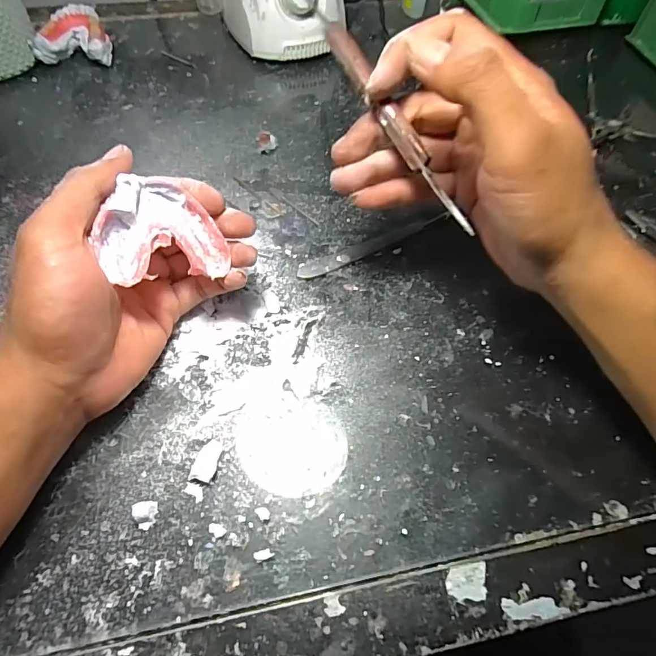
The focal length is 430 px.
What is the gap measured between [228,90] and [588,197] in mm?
345

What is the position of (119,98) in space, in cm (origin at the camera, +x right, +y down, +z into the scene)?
(-19.0, -20.8, 38.9)

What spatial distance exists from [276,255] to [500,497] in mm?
205

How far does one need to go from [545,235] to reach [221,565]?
211 mm

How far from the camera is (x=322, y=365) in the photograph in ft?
0.86

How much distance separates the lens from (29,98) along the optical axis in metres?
0.39

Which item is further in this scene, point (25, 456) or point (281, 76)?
point (281, 76)

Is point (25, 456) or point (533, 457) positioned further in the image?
point (533, 457)

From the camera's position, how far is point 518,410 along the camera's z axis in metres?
0.25

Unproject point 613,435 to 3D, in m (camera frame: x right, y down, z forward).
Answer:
(0.164, 0.062, 0.246)

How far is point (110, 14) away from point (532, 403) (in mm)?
565

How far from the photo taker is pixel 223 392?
0.25m

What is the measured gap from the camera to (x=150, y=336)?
241 millimetres

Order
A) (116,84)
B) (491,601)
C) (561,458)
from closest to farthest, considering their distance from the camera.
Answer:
(491,601) < (561,458) < (116,84)

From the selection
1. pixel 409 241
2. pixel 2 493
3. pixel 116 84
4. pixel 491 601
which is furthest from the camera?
pixel 116 84

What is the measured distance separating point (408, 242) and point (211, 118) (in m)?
0.22

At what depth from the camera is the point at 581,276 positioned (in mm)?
190

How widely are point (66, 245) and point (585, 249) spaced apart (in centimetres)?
22.7

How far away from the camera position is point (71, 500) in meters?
0.22

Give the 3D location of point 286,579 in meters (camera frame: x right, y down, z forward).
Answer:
(-0.020, 0.121, 0.206)

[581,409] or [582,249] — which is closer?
[582,249]

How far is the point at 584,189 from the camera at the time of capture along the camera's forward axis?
179mm

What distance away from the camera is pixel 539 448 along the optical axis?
0.792 ft
